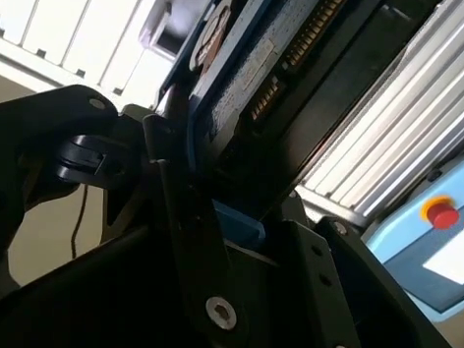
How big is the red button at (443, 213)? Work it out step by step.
True size ≈ 2.7 cm
Edges: (431, 223), (453, 207)
Size in pixels = √((453 - 431)² + (223 - 207)²) = 27 px
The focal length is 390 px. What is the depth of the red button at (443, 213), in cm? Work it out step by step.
Depth = focal length · true size / size in pixels = 390 · 2.7 / 27 = 39.0 cm
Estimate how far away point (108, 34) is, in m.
0.37
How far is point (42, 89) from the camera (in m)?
0.40
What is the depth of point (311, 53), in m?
0.10
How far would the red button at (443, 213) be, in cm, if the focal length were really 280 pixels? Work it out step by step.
Depth = focal length · true size / size in pixels = 280 · 2.7 / 27 = 28.0 cm
